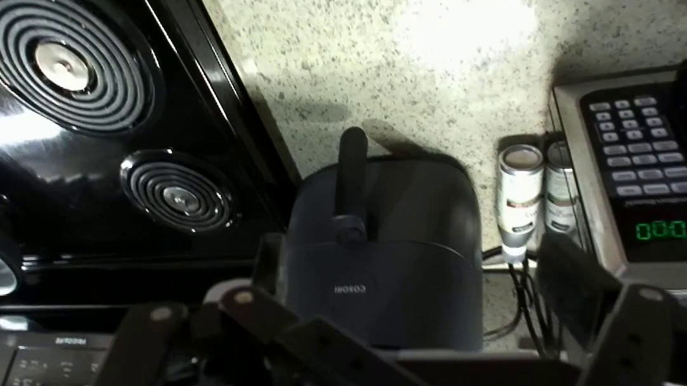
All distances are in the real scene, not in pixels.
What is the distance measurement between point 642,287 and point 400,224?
0.393m

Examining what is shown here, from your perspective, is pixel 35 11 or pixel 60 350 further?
pixel 60 350

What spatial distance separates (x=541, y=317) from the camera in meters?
0.629

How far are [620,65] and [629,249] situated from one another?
0.831 ft

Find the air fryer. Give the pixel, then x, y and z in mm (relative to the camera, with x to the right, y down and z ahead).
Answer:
[402,282], at (59, 90, 466)

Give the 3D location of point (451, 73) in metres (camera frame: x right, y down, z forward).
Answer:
(0.121, -0.135, 0.533)

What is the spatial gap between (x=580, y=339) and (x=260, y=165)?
50.7cm

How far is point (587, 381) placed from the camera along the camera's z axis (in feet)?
0.261

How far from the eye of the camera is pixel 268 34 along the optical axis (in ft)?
1.744

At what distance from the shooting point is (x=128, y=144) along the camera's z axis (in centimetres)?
60.4

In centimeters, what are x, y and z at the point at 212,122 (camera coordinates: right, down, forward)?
(-15.9, -8.5, 56.1)

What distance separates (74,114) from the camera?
1.898 ft

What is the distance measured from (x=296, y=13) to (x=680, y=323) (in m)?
0.476

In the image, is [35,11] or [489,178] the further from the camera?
[489,178]

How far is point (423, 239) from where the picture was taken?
19.65 inches

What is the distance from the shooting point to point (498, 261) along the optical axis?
0.707 metres

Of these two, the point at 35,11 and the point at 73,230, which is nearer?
the point at 35,11

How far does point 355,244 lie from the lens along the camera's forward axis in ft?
1.659
